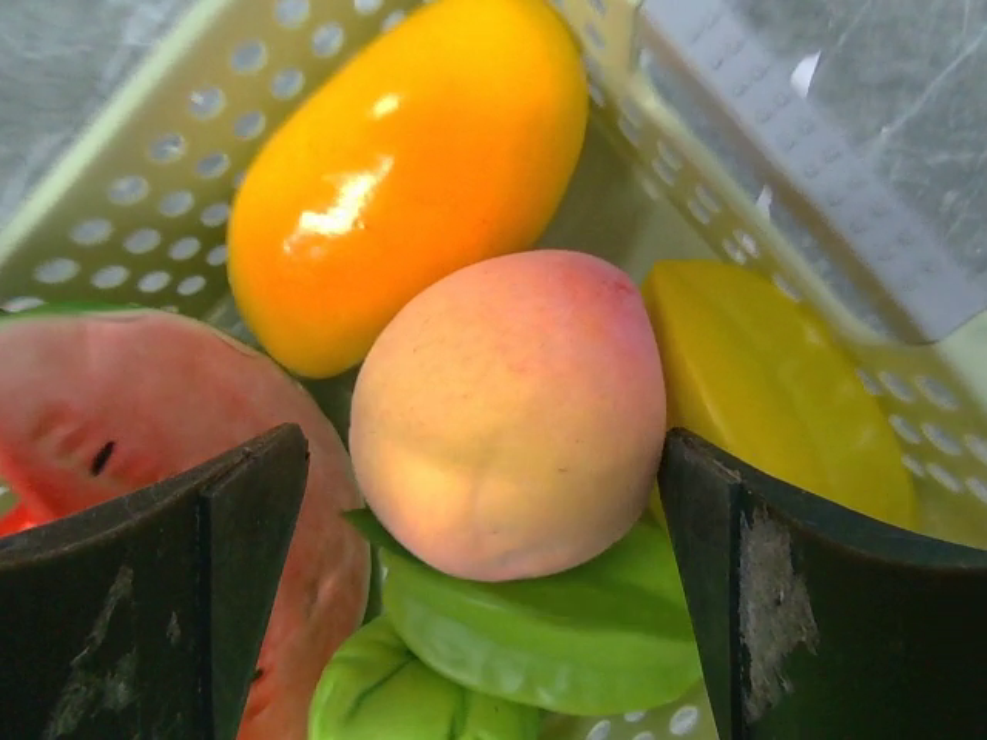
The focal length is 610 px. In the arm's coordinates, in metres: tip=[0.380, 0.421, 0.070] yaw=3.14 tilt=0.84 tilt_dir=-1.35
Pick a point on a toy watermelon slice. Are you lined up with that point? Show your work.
Toy watermelon slice: at (121, 396)
Going straight down, the gripper lands at: (492, 434)
Error right in the image ≈ -0.087 m
Error up in the image ≈ 0.010 m
Image right, in the arm's axes = (cos(yaw), sin(yaw)) = (cos(3.14), sin(3.14)) = (-1.000, 0.002)
Image up, in the arm's axes = (-sin(yaw), cos(yaw)) = (-0.002, -1.000)
Move = error right × image right + error up × image up = -0.087 × (-1.000, 0.002) + 0.010 × (-0.002, -1.000) = (0.087, -0.010) m
Target = tip + move = (0.380, 0.421) + (0.087, -0.010) = (0.467, 0.411) m
Length of the move = √(0.087² + (-0.010)²) = 0.088 m
Lined up (within 0.02 m)? 0.088 ≥ 0.02, so no
